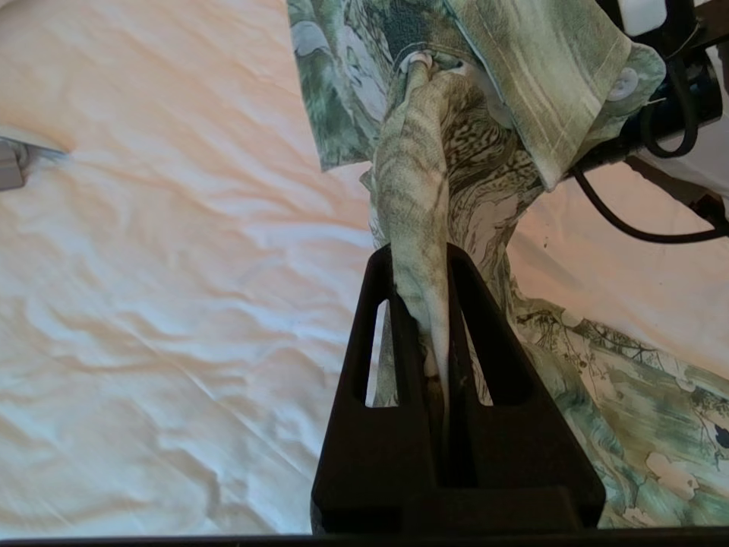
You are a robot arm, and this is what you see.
point x=19, y=164 z distance from camera: 521 mm.
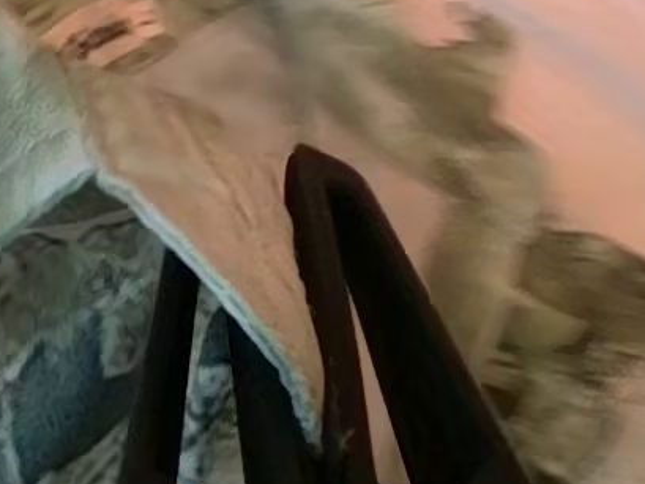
point x=544, y=437 z distance from camera: 328 mm.
